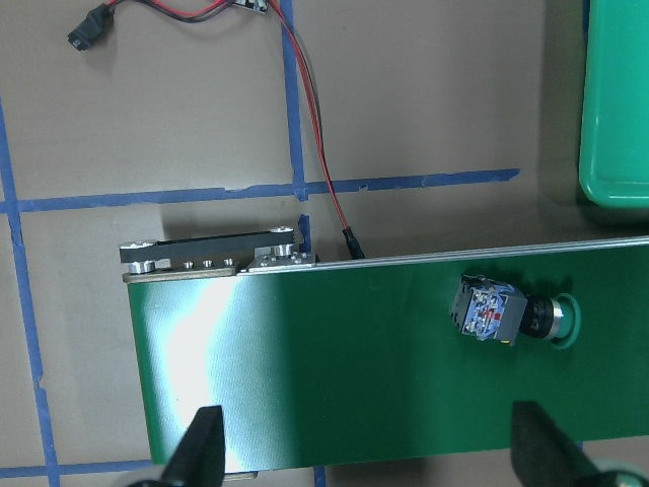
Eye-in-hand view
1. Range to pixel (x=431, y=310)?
It's roughly 0.335 meters from the lens.
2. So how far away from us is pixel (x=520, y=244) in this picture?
Its depth is about 0.411 meters.
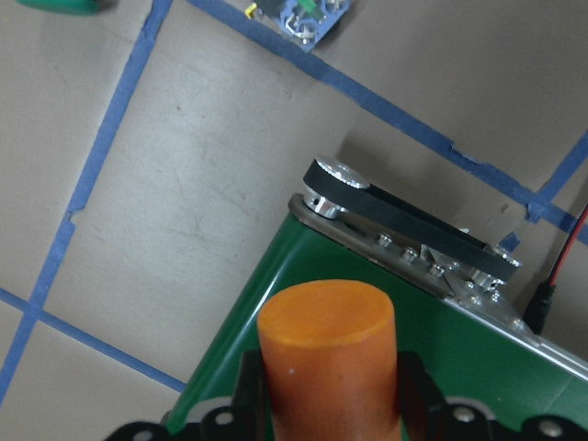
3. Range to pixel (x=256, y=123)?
It's roughly 0.247 meters from the lens.
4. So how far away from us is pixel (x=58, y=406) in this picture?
Its depth is about 0.331 meters.
